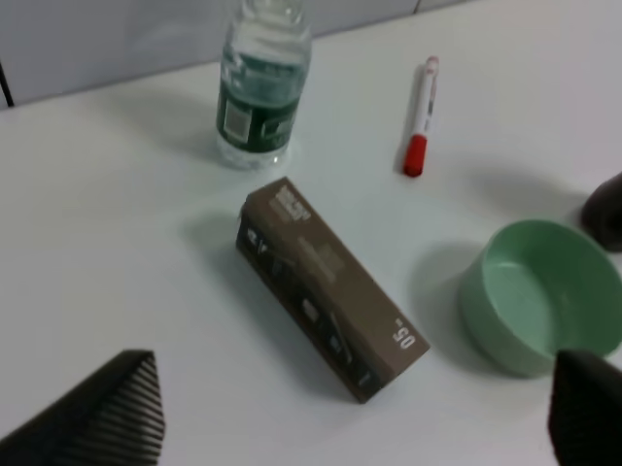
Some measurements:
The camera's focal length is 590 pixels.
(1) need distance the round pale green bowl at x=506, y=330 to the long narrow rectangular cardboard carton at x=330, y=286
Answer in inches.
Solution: 4.9 in
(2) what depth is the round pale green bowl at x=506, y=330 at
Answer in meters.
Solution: 0.392 m
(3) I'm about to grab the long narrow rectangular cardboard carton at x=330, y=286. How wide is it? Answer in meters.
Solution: 0.059 m
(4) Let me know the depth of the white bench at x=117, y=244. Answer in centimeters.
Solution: 39.7 cm
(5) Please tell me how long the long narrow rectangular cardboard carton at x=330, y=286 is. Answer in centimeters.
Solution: 14.8 cm
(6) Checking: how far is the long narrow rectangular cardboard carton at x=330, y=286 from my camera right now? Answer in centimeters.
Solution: 36.5 cm
